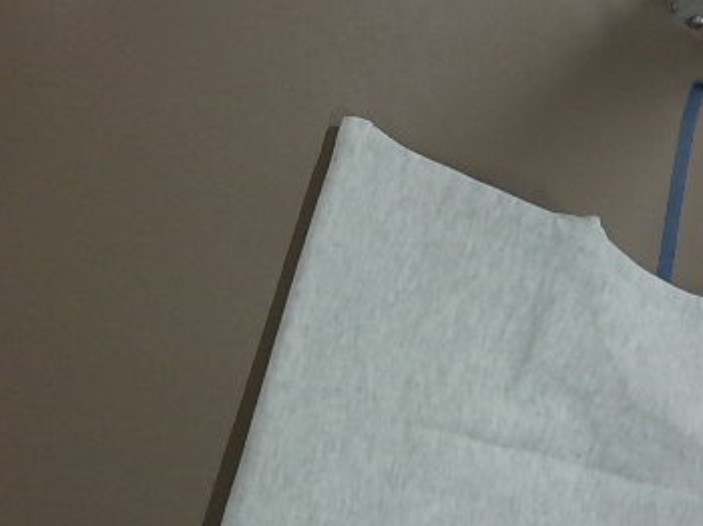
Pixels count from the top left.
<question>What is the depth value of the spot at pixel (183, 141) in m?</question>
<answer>The range from the camera to the spot at pixel (183, 141) is 0.356 m.</answer>
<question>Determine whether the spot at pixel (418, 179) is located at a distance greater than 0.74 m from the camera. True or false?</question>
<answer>False.</answer>
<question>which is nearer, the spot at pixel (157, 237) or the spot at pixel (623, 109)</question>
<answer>Checking the spot at pixel (157, 237) against the spot at pixel (623, 109), the one with less depth is the spot at pixel (157, 237).</answer>
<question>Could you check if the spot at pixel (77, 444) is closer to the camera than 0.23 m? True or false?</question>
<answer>False.</answer>
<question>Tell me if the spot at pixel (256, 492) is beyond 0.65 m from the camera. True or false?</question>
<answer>False.</answer>
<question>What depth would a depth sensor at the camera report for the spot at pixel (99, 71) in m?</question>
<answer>The spot at pixel (99, 71) is at a depth of 0.345 m.</answer>
